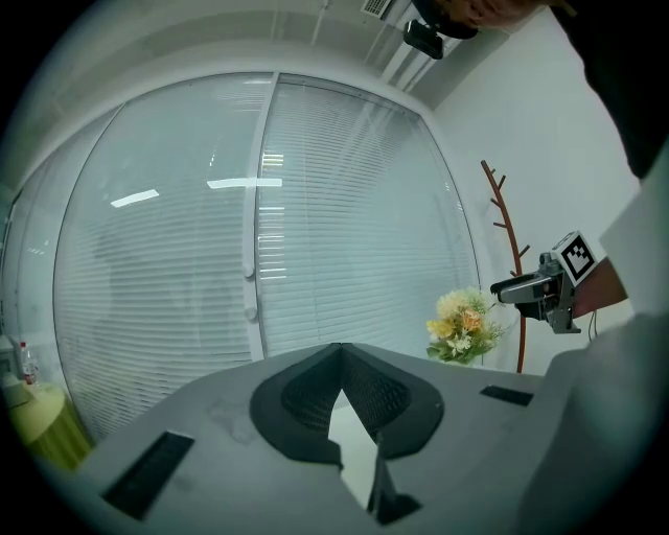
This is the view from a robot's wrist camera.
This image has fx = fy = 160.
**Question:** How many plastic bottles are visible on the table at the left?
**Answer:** There is one bottle visible on that table.

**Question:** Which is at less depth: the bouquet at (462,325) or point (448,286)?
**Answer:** bouquet at (462,325)

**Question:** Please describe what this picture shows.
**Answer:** The picture shows a fisheye view of a room with large glass panels and closed blinds, a bunch of flowers, a branched wooden stand, a cloth-covered table at the left, and a person at the right whose arm is beside a gripper device bearing a black-and-white marker.

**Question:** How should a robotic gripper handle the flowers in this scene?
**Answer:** It should grasp them gently by the stems or base so that the petals are not crushed.

